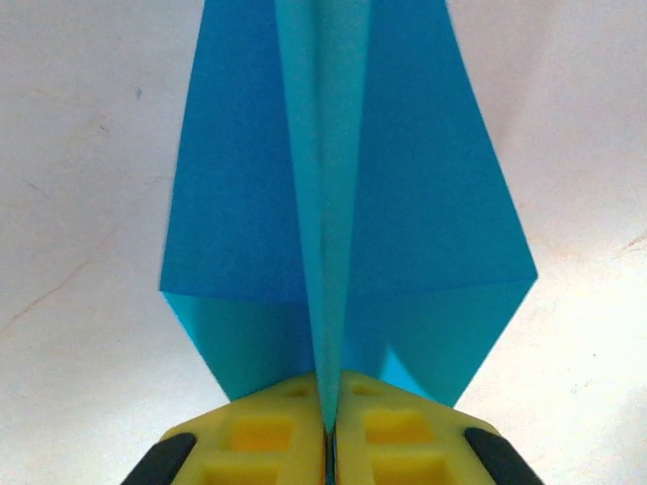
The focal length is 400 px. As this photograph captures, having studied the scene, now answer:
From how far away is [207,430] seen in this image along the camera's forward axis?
0.065 m

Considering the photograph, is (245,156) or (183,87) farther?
(183,87)

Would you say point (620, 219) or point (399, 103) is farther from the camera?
point (620, 219)

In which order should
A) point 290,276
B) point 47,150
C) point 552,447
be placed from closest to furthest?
point 290,276 < point 47,150 < point 552,447

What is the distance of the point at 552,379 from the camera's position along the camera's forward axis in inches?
5.12

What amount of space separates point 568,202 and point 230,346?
9.9 centimetres

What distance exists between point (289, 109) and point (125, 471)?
117 millimetres

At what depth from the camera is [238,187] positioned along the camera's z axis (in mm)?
67

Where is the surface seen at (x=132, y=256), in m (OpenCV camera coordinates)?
(-0.048, 0.004, 0.099)

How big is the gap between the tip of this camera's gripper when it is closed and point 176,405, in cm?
5.0

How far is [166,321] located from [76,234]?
3.1 cm

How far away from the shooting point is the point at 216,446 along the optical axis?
0.060 meters

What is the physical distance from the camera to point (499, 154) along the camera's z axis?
0.104m

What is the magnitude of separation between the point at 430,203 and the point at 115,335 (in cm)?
8.8

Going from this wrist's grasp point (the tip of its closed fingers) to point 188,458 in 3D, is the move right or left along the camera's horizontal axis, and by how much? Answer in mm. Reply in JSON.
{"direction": "left", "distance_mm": 21}

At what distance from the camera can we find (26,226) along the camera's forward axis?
0.093m

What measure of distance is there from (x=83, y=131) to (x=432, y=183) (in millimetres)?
77

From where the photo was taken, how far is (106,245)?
0.097 meters

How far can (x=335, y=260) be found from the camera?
6.5 centimetres

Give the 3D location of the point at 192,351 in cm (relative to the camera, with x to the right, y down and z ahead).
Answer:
(-3.6, 3.0, 10.9)

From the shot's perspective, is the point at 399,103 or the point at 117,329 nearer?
the point at 399,103

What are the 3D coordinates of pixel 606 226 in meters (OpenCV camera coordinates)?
(0.083, -0.004, 0.115)

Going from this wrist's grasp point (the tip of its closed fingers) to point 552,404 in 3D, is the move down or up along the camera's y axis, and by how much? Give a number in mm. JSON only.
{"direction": "down", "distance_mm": 20}

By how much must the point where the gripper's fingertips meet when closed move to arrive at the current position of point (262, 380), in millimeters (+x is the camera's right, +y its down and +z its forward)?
(-14, -8, -16)

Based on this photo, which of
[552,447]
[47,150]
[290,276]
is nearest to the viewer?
[290,276]

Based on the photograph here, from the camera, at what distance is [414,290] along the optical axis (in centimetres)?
6.9

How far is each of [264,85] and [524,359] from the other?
114 millimetres
